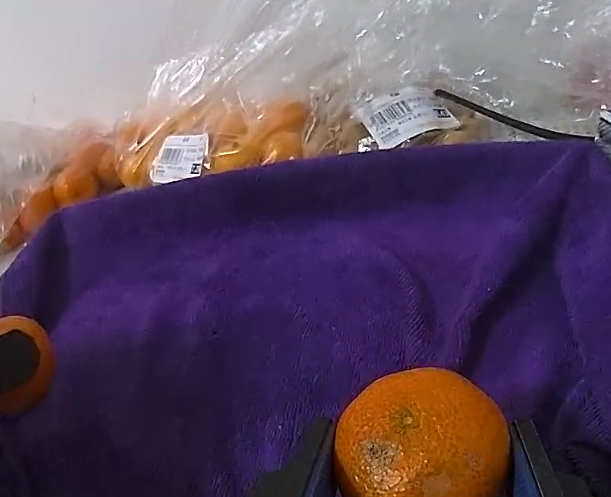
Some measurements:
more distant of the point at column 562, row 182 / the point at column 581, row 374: The point at column 562, row 182.
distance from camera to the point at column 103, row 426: 184 millimetres.
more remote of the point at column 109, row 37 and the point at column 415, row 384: The point at column 109, row 37.
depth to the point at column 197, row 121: 351 millimetres.
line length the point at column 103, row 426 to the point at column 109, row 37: 359 millimetres.
